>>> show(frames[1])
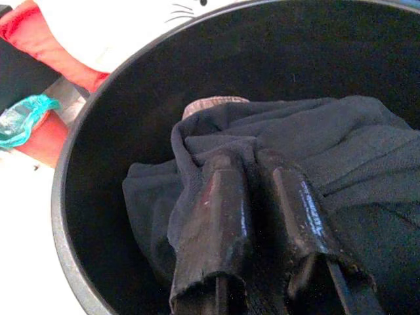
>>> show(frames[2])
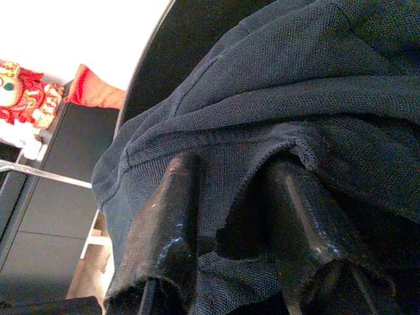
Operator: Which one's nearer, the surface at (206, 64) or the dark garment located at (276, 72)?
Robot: the dark garment located at (276, 72)
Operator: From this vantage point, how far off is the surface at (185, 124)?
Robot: about 11.4 cm
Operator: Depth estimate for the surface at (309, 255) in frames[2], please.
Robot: about 5.9 cm
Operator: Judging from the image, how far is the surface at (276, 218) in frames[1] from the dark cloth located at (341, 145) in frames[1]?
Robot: about 8.3 cm
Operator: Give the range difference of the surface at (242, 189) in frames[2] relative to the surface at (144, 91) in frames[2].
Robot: about -19.5 cm
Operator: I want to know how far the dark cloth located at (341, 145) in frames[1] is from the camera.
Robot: about 12.8 cm
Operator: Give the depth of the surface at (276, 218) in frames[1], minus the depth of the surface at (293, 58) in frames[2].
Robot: -3.7 cm
